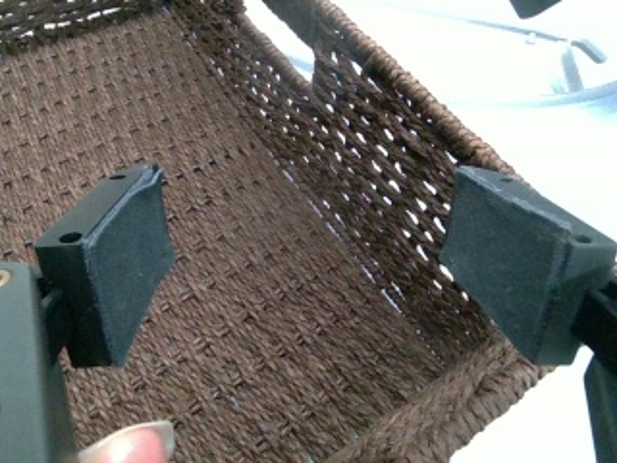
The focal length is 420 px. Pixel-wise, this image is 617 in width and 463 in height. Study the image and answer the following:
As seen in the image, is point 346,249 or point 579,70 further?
point 579,70

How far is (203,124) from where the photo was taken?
0.29 m

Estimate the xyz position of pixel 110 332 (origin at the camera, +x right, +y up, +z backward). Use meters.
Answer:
(-0.039, -0.020, -0.080)

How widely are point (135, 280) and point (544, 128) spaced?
341mm

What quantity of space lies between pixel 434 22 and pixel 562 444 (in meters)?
0.35

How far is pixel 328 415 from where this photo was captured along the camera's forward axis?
0.669 ft

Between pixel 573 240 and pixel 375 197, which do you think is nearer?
pixel 573 240

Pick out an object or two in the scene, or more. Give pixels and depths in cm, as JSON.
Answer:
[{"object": "basket", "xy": [261, 290], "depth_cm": 23.3}]

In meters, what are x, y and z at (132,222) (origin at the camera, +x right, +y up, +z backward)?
(-0.039, 0.002, -0.091)

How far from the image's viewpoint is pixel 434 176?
167 millimetres

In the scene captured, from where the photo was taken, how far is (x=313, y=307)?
231 mm

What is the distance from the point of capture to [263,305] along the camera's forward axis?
228 mm

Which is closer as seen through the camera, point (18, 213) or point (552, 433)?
point (552, 433)

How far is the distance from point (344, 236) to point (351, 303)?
0.04 meters

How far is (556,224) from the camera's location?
7.9cm

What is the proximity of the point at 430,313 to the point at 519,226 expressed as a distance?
0.435 ft

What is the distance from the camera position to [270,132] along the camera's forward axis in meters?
0.28

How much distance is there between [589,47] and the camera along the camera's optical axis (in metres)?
0.40
